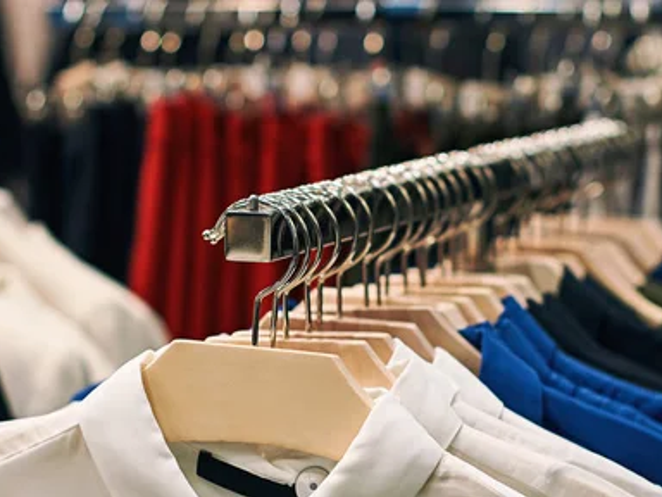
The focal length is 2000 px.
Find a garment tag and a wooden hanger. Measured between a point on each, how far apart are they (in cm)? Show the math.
Garment tag: at (261, 484), depth ≈ 111.6 cm
Wooden hanger: at (256, 397), depth ≈ 109.5 cm
Difference in the image plane ≈ 4.9 cm
Depth difference = 111.6 − 109.5 = 2.1 cm
Straight-line distance = √(difference in the image plane² + depth difference²) = √(4.9² + 2.1²) = 5.3 cm
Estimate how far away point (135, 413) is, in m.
1.087
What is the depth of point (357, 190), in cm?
118.3
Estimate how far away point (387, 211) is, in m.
1.226
